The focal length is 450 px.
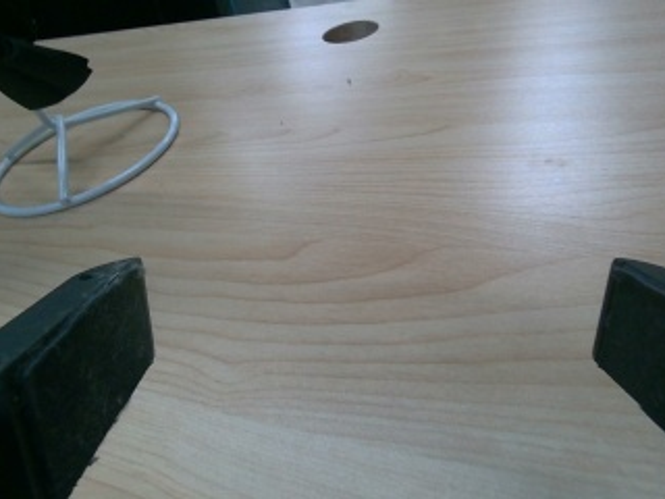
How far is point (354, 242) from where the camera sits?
201mm

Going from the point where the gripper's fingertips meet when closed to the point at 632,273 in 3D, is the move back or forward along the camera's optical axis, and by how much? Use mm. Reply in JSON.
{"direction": "back", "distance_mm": 30}

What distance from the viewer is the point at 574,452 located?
0.124 m

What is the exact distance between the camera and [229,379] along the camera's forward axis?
0.163m

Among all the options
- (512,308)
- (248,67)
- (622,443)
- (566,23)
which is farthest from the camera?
(248,67)

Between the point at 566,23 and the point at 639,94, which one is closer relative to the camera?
the point at 639,94

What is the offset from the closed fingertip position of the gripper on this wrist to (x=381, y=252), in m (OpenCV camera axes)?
(0.011, -0.007, 0.080)

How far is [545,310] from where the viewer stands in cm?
15.7

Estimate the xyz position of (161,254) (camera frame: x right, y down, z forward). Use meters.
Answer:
(-0.085, 0.003, 0.223)

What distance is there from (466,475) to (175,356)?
4.46 inches

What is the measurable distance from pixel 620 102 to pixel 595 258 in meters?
0.116

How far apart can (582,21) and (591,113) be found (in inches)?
4.86

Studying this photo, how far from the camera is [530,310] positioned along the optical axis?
15.8 centimetres

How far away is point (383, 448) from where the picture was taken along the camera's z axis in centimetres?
13.5

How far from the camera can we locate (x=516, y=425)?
13.2 centimetres

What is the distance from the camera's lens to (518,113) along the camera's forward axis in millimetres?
246

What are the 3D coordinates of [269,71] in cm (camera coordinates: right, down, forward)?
(-5.1, -14.2, 36.0)

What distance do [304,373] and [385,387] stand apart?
0.096 ft

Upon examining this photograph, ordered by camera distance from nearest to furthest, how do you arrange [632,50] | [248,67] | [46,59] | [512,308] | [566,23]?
[512,308]
[46,59]
[632,50]
[566,23]
[248,67]

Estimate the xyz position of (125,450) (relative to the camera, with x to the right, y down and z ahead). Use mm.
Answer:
(-70, 68, 152)

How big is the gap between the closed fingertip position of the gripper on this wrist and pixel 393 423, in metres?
0.054

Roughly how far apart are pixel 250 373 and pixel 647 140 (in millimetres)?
207

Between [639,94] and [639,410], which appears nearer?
[639,410]

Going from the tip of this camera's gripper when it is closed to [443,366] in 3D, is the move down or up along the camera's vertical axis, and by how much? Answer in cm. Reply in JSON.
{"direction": "down", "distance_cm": 3.1}

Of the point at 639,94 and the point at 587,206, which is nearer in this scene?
the point at 587,206

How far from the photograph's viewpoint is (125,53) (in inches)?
18.87
